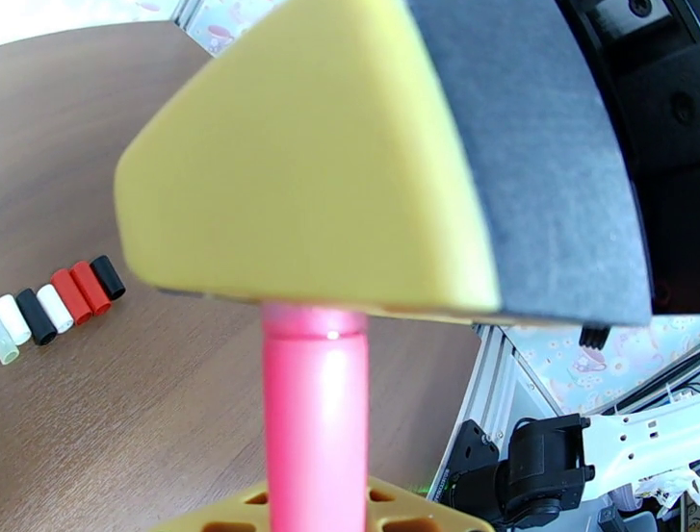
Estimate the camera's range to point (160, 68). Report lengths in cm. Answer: It's about 43.9 centimetres away.
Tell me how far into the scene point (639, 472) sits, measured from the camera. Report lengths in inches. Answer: It's about 8.7 inches away.
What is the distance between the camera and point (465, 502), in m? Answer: Around 0.304 metres.
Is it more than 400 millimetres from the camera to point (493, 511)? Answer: No
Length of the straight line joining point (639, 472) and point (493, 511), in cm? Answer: Just about 13.1 centimetres.
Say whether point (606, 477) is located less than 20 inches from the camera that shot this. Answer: Yes
